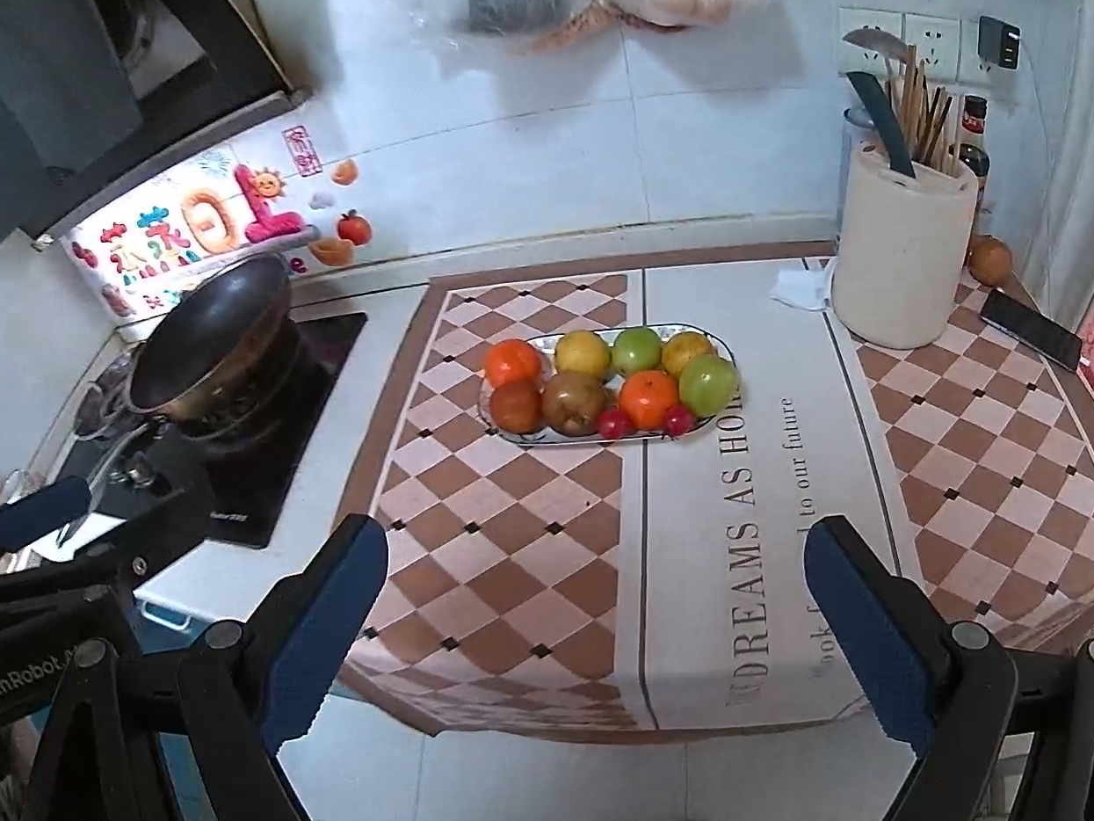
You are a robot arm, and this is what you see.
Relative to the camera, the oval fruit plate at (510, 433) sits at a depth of 0.545 m.
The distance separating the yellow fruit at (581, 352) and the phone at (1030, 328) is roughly 0.572 m.
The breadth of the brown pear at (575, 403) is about 0.059 m.
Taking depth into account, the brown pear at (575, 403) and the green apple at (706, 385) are 0.124 m apart.
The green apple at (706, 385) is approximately 0.059 m in width.
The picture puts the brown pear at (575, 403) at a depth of 0.510 m.
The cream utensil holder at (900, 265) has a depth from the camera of 0.491 m.
